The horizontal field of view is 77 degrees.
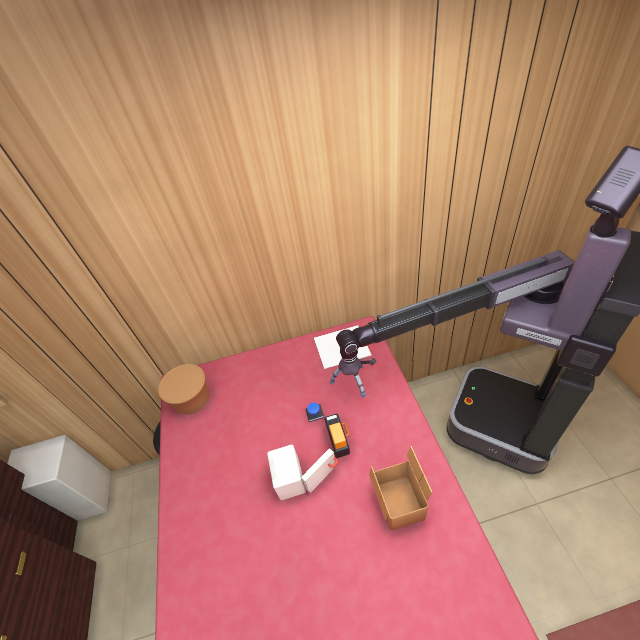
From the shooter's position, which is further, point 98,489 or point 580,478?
point 98,489

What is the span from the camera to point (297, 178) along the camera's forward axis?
154.2 cm

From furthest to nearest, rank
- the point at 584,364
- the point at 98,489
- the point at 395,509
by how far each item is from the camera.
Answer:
the point at 98,489, the point at 584,364, the point at 395,509

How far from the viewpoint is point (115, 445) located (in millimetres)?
2421

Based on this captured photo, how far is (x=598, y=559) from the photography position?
6.433 ft

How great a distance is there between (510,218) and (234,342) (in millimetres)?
1523

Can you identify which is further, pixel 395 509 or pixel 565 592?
pixel 565 592

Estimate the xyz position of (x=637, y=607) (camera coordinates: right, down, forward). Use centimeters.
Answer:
(144.8, 131.1, 181.4)

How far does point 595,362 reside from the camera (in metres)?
1.48

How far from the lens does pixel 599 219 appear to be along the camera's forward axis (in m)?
1.18

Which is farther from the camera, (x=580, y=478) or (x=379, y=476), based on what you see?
(x=580, y=478)

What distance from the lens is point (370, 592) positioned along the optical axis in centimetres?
123.9

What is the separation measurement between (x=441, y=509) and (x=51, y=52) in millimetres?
1840

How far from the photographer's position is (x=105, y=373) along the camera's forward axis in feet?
6.53

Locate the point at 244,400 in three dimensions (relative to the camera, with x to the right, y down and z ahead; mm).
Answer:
(-338, 361, 1783)

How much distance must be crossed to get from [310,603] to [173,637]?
0.43 metres

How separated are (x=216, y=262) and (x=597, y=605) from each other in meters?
2.34

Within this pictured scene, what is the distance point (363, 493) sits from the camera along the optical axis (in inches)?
56.86

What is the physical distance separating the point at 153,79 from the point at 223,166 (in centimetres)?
32.9

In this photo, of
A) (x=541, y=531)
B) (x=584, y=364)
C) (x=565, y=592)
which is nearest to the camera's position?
(x=584, y=364)

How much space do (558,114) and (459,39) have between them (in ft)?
1.96

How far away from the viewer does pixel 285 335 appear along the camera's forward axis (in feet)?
7.00

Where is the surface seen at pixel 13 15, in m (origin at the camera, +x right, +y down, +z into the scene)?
(-0.798, -0.793, 1.036)
